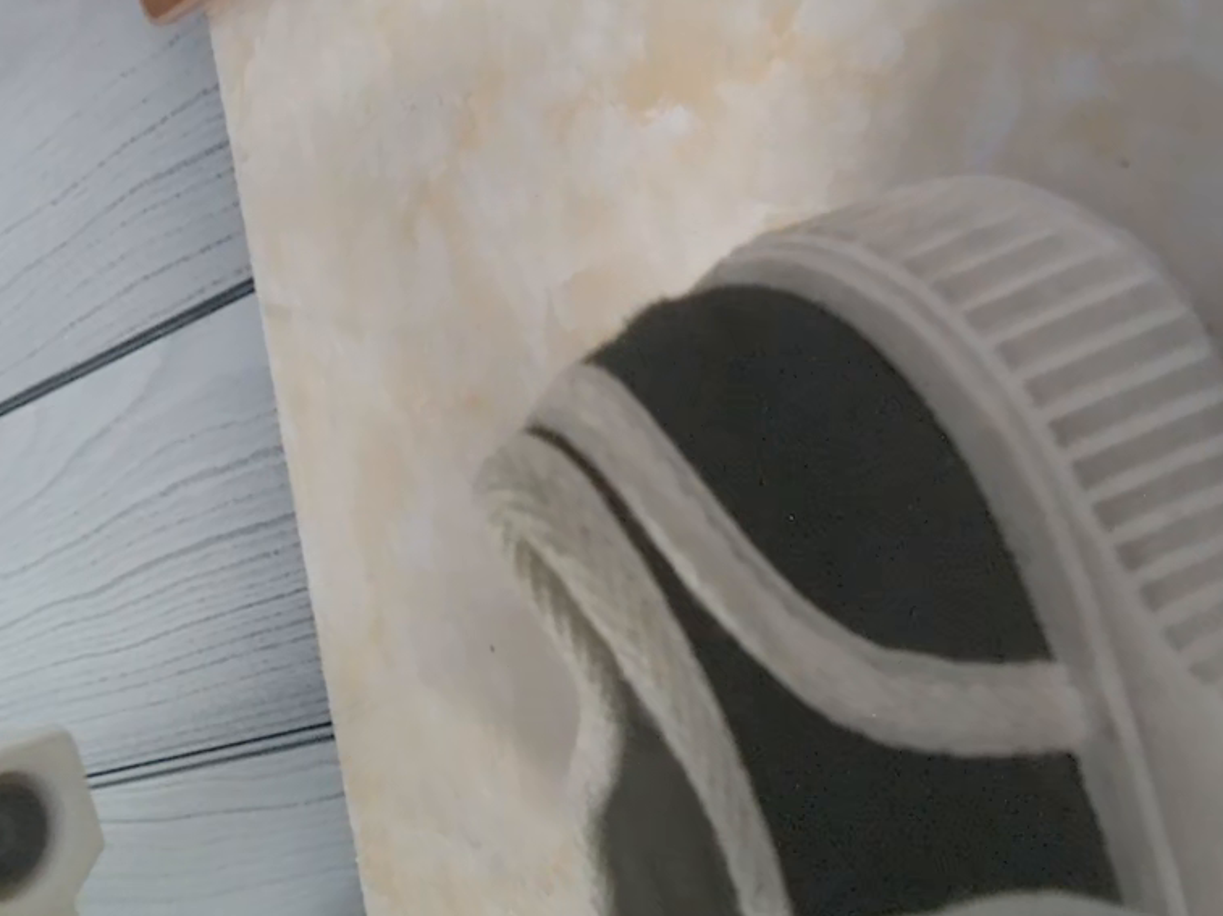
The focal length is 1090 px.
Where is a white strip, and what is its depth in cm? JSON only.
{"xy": [939, 706], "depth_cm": 10.1}
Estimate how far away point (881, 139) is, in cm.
16.9
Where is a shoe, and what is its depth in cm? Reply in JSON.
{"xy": [918, 396], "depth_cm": 10.8}
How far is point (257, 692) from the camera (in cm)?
57.6
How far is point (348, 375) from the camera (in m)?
0.399
